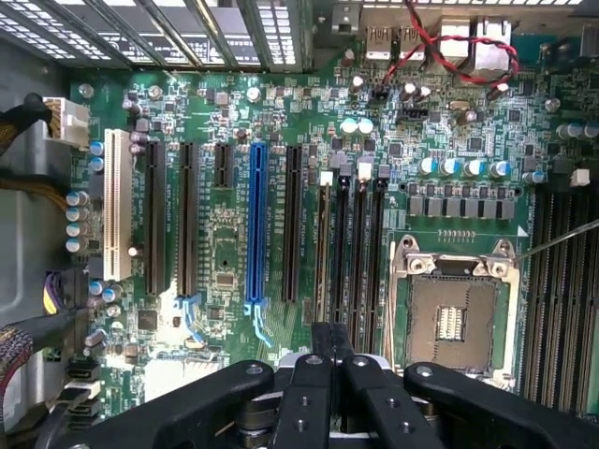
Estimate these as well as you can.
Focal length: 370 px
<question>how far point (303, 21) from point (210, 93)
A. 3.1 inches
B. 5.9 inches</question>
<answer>A. 3.1 inches</answer>
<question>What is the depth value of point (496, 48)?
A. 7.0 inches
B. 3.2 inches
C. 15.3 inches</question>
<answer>A. 7.0 inches</answer>
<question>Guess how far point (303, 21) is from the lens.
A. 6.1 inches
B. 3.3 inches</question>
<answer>A. 6.1 inches</answer>
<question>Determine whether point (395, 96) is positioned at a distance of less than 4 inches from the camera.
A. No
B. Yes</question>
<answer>A. No</answer>
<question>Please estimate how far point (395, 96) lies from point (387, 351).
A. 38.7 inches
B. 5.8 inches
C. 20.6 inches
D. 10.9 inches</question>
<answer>B. 5.8 inches</answer>
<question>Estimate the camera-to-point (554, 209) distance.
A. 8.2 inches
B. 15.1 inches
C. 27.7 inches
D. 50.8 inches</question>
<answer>A. 8.2 inches</answer>
